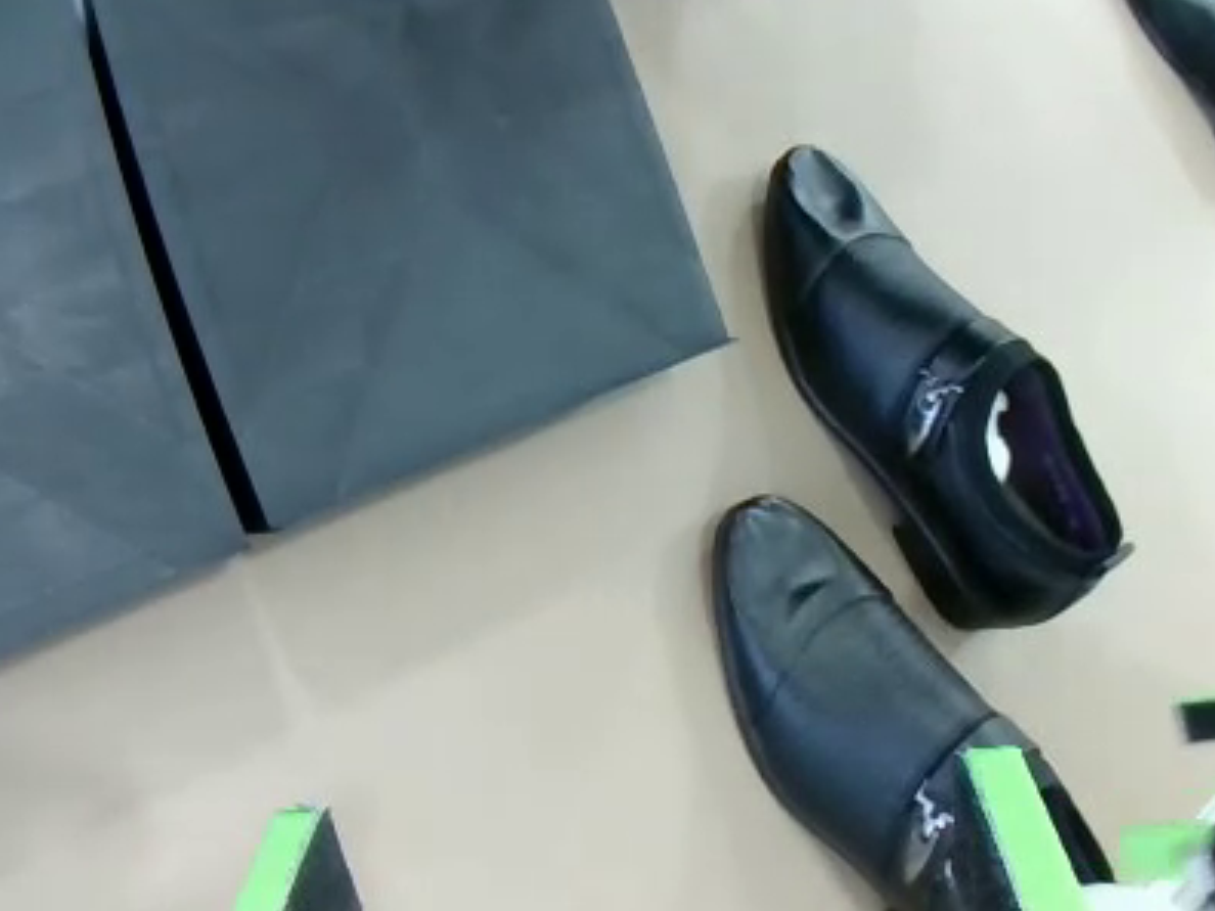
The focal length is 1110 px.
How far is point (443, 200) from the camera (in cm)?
40.8
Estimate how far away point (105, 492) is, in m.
0.342
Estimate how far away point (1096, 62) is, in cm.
77.5
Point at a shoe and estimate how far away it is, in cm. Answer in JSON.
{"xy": [946, 400], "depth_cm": 50.1}
